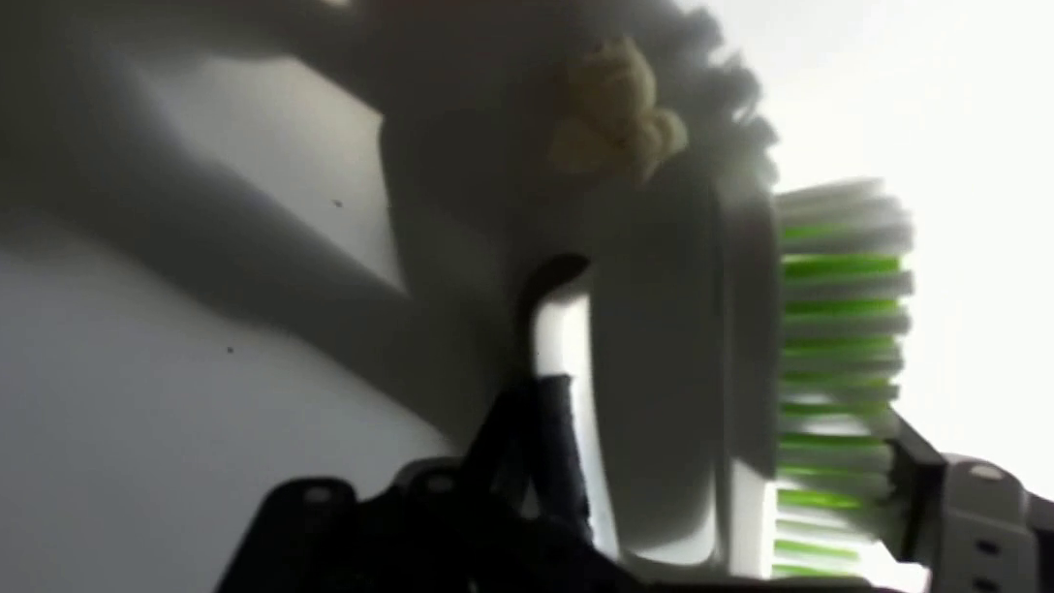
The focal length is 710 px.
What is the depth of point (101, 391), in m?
0.15
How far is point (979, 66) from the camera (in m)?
0.13
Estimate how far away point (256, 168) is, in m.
0.13
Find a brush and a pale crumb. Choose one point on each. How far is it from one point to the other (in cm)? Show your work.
Brush: at (663, 378), depth ≈ 15.4 cm
Pale crumb: at (620, 115), depth ≈ 12.7 cm
Offset in the image plane ≈ 5.0 cm
Depth offset = 15.4 − 12.7 = 2.7 cm
Distance = √(offset in the image plane² + depth offset²) = √(5.0² + 2.7²) = 5.7 cm
